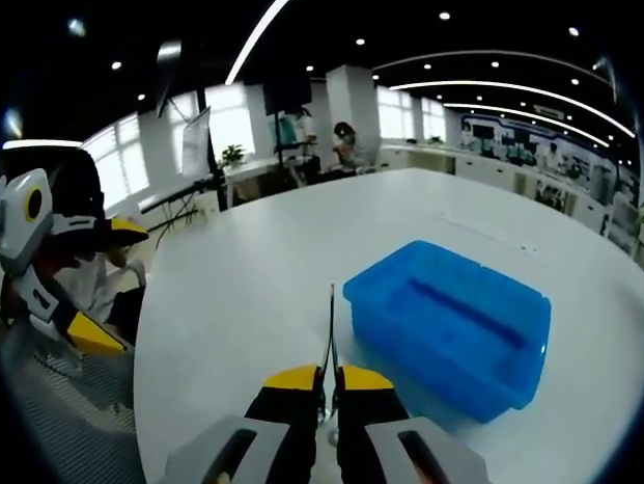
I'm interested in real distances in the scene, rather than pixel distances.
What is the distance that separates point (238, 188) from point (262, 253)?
289.9 cm

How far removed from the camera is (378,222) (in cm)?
41.3

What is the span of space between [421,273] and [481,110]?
6305 mm

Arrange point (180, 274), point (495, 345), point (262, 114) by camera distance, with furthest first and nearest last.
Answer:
point (262, 114) → point (180, 274) → point (495, 345)

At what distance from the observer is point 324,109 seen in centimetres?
425.1

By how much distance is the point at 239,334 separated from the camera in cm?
20.0

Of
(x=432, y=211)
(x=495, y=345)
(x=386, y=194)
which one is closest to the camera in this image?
(x=495, y=345)

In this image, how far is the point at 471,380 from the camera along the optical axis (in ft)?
0.30

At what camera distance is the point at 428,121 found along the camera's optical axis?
4.68m

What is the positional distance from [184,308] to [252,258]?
138mm

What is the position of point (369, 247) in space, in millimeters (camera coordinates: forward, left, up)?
(332, -73, -8)

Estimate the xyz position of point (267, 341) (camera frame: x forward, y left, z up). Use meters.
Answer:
(0.191, 0.053, -0.094)

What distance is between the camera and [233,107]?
352.7 cm

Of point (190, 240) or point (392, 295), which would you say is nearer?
point (392, 295)

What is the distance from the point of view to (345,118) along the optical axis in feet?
12.24

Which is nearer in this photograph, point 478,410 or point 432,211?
point 478,410

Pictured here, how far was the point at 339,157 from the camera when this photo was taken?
2203 millimetres

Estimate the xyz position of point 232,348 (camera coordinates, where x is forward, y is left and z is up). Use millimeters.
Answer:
(184, 88, -102)

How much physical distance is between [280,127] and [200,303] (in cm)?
176.5

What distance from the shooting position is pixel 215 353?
0.18 metres

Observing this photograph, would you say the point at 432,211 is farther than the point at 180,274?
Yes

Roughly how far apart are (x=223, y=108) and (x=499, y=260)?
15.440 ft

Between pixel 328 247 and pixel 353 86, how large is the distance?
13.980ft
